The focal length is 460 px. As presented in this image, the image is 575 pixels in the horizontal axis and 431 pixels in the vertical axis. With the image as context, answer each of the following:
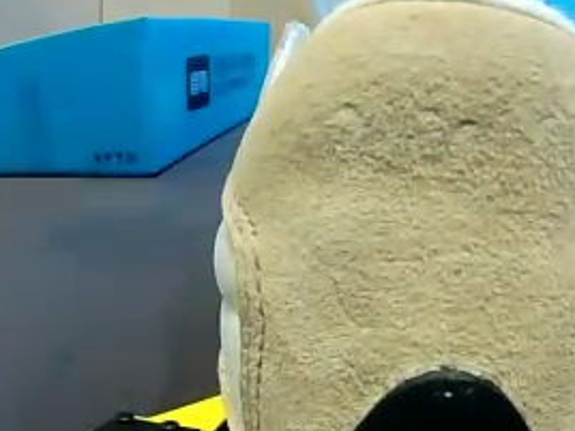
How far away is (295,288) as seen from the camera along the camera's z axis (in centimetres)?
6.8

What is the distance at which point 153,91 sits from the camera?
1.262 ft

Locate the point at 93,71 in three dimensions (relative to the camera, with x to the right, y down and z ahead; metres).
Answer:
(-0.186, -0.127, 0.378)

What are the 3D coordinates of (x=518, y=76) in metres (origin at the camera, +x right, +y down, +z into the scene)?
(0.032, -0.021, 0.057)

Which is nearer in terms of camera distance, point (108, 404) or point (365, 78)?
point (365, 78)

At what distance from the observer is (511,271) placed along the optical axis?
0.194 feet

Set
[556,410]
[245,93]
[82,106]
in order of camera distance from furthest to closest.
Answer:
1. [245,93]
2. [82,106]
3. [556,410]

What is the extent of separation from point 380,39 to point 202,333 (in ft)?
0.516

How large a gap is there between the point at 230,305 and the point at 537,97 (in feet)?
0.191

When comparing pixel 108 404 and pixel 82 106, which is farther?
pixel 82 106

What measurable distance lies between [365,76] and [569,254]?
0.041 meters

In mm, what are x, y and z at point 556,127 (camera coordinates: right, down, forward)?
(39, -13, 57)

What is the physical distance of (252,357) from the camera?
71mm

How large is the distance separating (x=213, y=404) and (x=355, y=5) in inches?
3.56

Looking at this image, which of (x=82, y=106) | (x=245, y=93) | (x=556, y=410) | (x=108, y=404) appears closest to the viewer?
(x=556, y=410)

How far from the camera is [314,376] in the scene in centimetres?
6.6

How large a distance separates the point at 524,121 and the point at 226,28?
519 mm

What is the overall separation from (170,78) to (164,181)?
3.91 inches

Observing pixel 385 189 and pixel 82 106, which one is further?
pixel 82 106

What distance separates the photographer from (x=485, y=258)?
0.196ft

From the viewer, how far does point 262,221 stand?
2.77 inches

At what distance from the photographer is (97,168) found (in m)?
0.415

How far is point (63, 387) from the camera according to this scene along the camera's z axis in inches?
6.26
